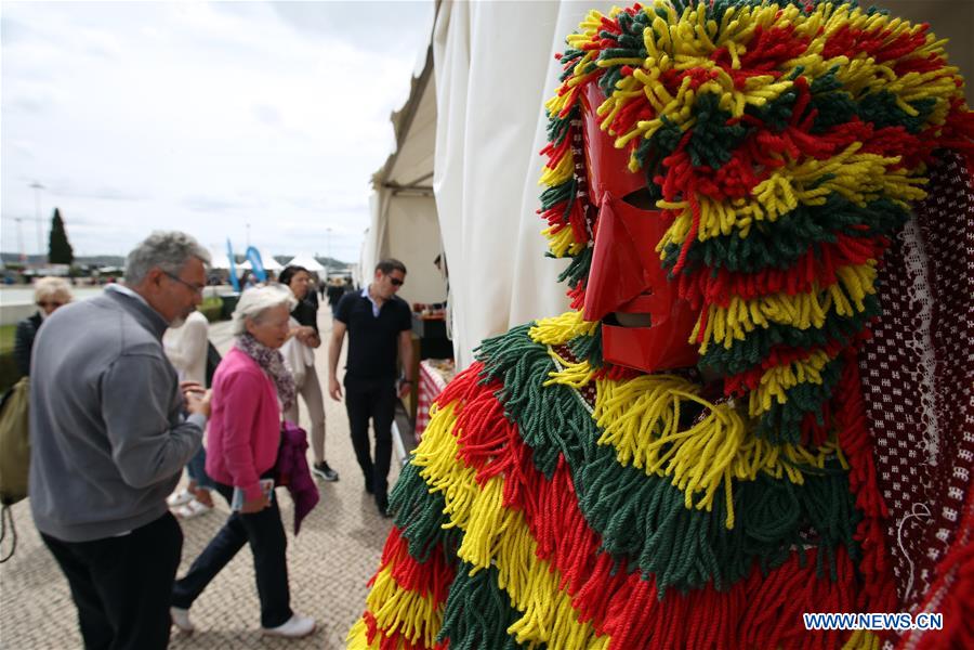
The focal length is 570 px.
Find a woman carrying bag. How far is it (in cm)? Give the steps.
Position in the image: (248, 462)
Edges: (258, 289), (264, 631)
Size in the image = √((264 − 258)² + (631 − 289)²) = 342 px
Physical size ≈ 157.6 cm
Distance from the camera = focal length × physical size ÷ size in the image = 570 × 157.6 ÷ 342 = 262.7 cm
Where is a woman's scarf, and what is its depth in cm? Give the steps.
Position in the image: (271, 367)
Edges: (244, 333), (293, 403)
Size in the image = √((293 − 244)² + (403 − 333)²) = 85 px
Physical size ≈ 41.6 cm
Distance from the camera = focal length × physical size ÷ size in the image = 570 × 41.6 ÷ 85 = 279.0 cm
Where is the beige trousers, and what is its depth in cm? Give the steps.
Position in the image: (312, 411)
Edges: (306, 366), (318, 462)
Size in the image = √((318 − 306)² + (462 − 366)²) = 97 px
Physical size ≈ 73.6 cm
Distance from the camera = focal length × physical size ÷ size in the image = 570 × 73.6 ÷ 97 = 432.5 cm
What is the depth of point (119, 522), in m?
2.015
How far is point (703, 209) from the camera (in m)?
1.005
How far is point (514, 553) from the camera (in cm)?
123.2
